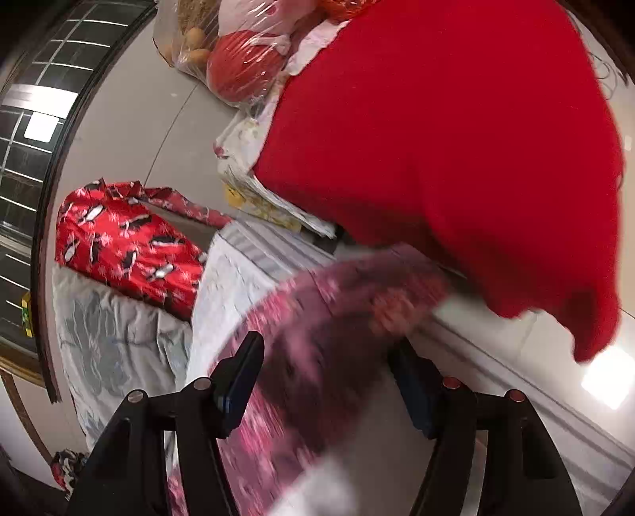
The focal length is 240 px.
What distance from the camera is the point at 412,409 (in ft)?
0.241

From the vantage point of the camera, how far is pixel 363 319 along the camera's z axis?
10.2 cm

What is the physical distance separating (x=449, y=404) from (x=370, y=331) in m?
0.046

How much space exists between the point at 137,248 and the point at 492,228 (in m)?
0.446

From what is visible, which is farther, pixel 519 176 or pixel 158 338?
pixel 158 338

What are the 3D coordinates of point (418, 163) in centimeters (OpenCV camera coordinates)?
(6.0, -6.7, 13.4)

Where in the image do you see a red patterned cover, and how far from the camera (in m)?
(119, 246), 0.298 m

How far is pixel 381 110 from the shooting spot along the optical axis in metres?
0.153

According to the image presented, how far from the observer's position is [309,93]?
229 mm

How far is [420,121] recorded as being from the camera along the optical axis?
0.130 m

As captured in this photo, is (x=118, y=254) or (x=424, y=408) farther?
(x=118, y=254)

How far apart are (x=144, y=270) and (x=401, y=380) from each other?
40.3cm

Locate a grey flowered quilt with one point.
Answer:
(111, 341)

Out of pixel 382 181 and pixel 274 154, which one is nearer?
pixel 382 181

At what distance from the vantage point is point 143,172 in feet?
1.584

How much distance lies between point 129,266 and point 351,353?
391 millimetres

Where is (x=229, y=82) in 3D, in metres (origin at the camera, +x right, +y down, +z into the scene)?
(-0.165, -0.336, 0.316)

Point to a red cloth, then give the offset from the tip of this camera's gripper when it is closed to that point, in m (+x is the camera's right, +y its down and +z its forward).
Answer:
(457,139), offset (0.079, -0.115, -0.015)

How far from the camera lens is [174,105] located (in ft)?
1.513

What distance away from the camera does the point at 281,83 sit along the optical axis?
0.298 m
